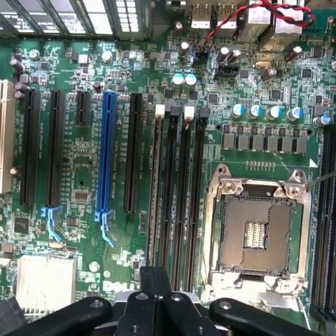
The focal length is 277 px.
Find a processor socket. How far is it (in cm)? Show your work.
Location: (255, 234)
Edge pixels: (204, 234), (307, 240)
Apparent size = √((307 - 204)² + (240 - 234)²) = 103 px
True size ≈ 7.7 cm
Depth = focal length × true size / apparent size = 277 × 7.7 / 103 = 20.7 cm
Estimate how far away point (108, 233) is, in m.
0.218
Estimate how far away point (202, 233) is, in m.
0.210
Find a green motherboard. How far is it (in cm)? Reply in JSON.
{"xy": [83, 175], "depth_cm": 21.9}
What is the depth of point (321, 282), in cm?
20.4
